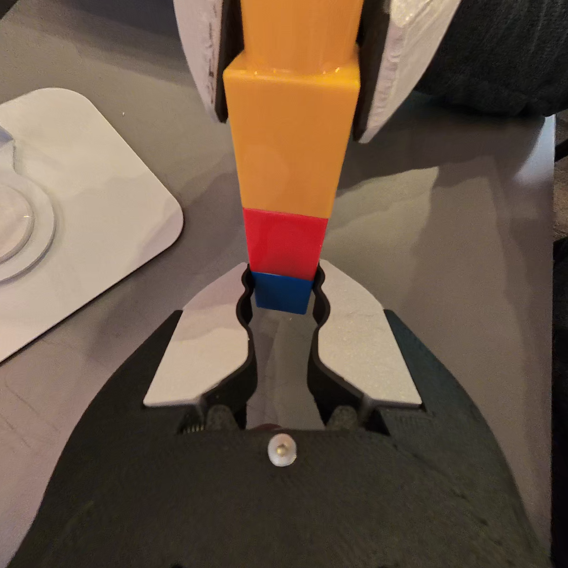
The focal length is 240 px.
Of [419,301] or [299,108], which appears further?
[419,301]

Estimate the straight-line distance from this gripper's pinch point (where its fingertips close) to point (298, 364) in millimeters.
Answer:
88

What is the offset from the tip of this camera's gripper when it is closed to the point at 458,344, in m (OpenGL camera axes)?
(0.160, -0.065, -0.075)

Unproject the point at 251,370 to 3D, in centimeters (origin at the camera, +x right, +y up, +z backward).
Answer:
(-1.0, -2.7, -7.3)

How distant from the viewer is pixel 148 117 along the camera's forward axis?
0.690ft

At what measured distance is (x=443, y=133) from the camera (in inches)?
10.56

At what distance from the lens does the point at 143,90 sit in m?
0.215

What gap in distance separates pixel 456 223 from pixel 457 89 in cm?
12.2

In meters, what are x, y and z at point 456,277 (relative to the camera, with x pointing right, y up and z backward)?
(0.168, 0.006, -0.232)

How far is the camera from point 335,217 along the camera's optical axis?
8.77 inches

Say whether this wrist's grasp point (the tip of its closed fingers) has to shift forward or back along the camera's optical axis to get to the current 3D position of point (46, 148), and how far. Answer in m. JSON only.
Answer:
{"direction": "forward", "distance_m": 0.044}

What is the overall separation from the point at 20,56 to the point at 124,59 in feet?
0.261

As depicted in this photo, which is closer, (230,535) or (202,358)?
(230,535)

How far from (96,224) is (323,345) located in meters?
0.199

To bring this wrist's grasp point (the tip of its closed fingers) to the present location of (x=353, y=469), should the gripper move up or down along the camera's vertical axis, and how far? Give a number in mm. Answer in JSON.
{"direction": "down", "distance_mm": 46}

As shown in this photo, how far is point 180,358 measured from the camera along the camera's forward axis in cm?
7.2

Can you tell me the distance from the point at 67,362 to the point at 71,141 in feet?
0.563

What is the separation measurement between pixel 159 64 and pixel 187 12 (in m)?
0.234

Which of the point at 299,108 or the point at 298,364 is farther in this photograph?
the point at 298,364

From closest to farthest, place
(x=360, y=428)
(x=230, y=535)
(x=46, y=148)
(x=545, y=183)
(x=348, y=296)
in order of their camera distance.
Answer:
(x=230, y=535) → (x=360, y=428) → (x=348, y=296) → (x=46, y=148) → (x=545, y=183)

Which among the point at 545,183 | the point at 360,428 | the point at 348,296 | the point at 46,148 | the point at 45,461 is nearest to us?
the point at 360,428

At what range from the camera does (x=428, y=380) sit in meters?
0.067

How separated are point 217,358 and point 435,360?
0.217ft

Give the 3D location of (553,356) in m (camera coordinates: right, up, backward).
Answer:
(0.273, -0.073, -0.241)

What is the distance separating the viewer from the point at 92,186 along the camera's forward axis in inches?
7.36

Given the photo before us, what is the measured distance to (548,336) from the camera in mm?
236

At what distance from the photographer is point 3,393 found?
15.4 cm
